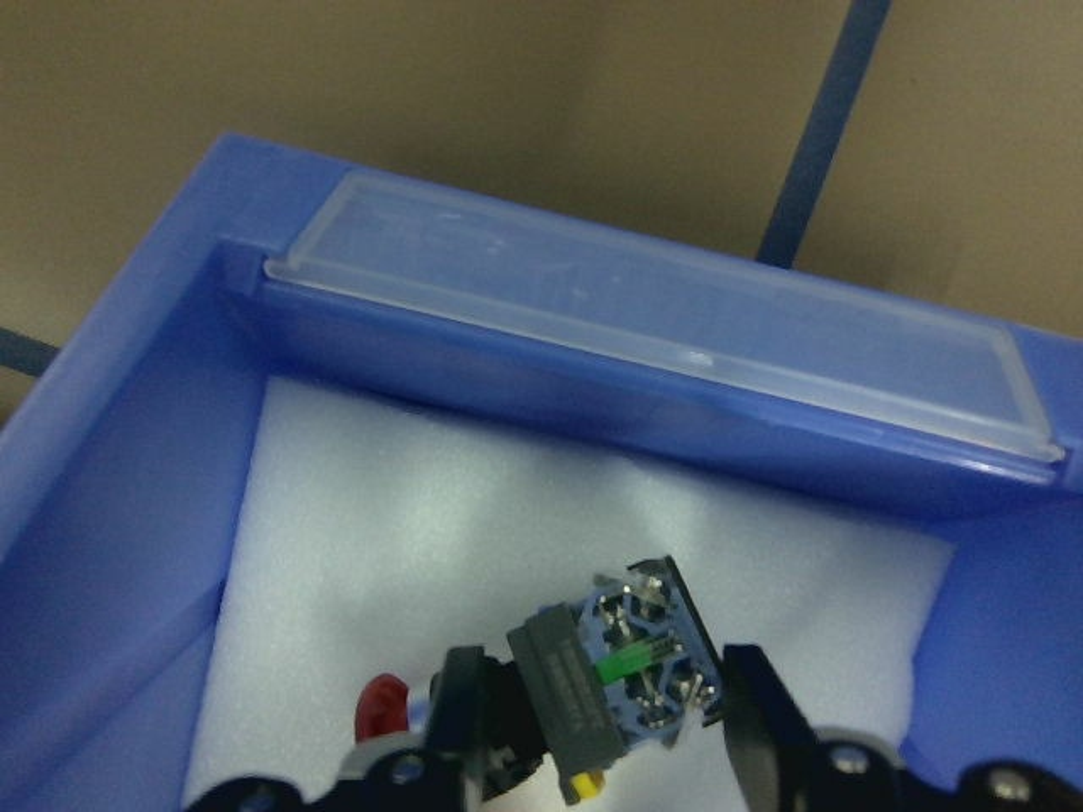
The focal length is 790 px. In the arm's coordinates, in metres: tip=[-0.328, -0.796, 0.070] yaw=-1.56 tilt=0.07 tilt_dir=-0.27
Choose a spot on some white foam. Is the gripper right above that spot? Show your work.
White foam: pixel (403, 533)
Spot straight below the gripper: (602, 689)
Error right in the image ~ -0.046 m
Error up in the image ~ 0.026 m
Image right, in the arm's axes = (cos(yaw), sin(yaw)) = (cos(-1.56), sin(-1.56)) = (0.011, -1.000)
Image up, in the arm's axes = (-sin(yaw), cos(yaw)) = (1.000, 0.011)
Move = error right * image right + error up * image up = -0.046 * (0.011, -1.000) + 0.026 * (1.000, 0.011) = (0.025, 0.046) m
Target = tip + move = (-0.328, -0.796) + (0.025, 0.046) = (-0.303, -0.750) m
Distance to move = sqrt(0.025**2 + 0.046**2) = 0.052 m
Lined up (within 0.02 m)? 0.052 >= 0.02, so no
